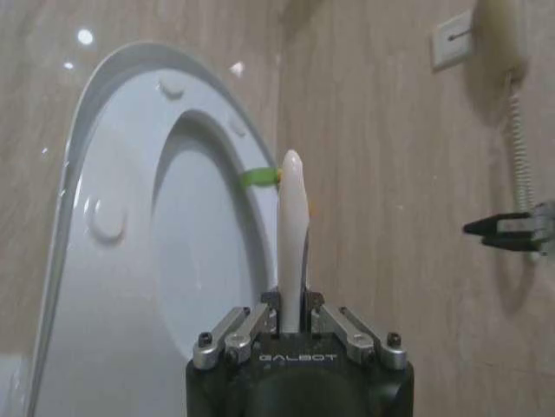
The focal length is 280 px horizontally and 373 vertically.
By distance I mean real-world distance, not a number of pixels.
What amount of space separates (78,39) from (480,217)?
3.144 ft

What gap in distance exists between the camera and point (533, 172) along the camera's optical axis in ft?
1.904

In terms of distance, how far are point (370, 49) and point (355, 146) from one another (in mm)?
244

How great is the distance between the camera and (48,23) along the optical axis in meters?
0.590

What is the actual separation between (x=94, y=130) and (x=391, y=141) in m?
0.734

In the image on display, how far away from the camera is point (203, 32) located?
912 mm

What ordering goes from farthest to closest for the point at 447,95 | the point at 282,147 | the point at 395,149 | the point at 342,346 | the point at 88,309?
the point at 282,147, the point at 395,149, the point at 447,95, the point at 88,309, the point at 342,346

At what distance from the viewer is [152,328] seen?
311mm

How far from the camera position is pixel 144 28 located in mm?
758

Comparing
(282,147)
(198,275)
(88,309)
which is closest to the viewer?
(88,309)

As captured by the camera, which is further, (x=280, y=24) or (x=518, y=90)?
(x=280, y=24)

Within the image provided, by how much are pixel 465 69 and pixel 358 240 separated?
428mm

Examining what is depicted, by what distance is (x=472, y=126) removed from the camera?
2.211 feet

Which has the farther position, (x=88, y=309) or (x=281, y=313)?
(x=88, y=309)

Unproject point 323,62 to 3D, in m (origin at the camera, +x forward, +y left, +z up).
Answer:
(1.043, -0.167, 0.414)

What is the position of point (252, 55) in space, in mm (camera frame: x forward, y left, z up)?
(1086, 98, 453)

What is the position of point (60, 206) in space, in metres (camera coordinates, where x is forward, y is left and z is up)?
(0.277, 0.214, 0.004)

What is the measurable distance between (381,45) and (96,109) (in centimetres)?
82.2

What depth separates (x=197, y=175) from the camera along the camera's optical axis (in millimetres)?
500

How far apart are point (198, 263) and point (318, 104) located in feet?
2.400

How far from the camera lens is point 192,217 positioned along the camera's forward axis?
18.59 inches

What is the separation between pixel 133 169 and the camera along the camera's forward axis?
352mm

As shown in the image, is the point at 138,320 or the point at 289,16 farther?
the point at 289,16
